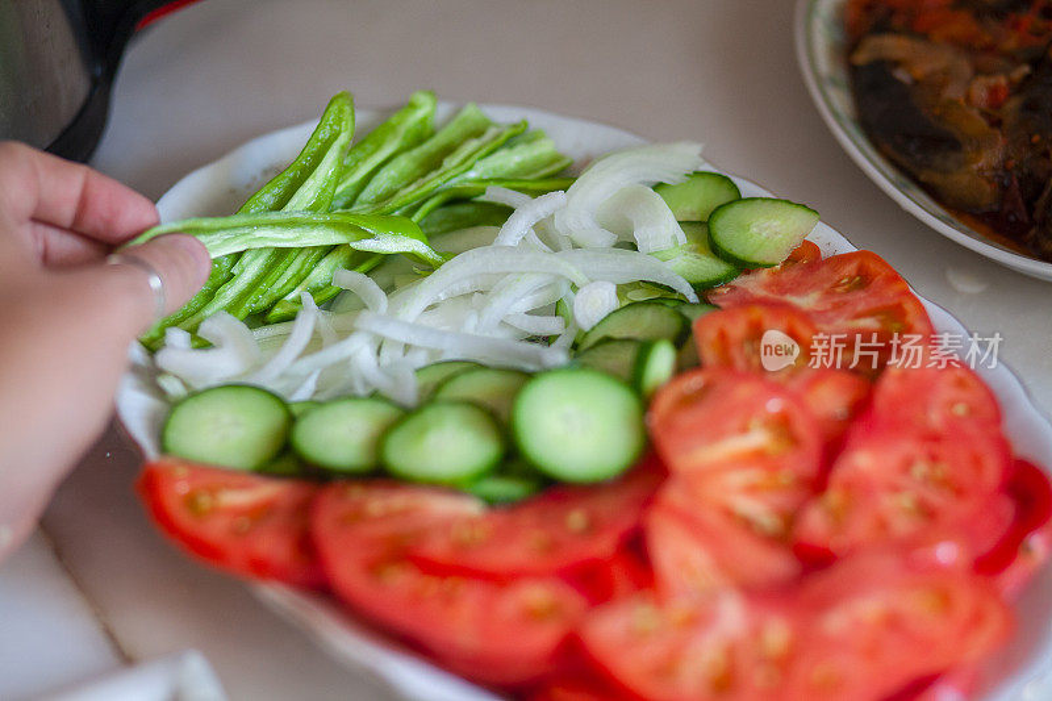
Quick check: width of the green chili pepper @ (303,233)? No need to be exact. 12 mm
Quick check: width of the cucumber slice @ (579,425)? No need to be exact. 37 mm
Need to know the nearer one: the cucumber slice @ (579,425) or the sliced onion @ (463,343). The cucumber slice
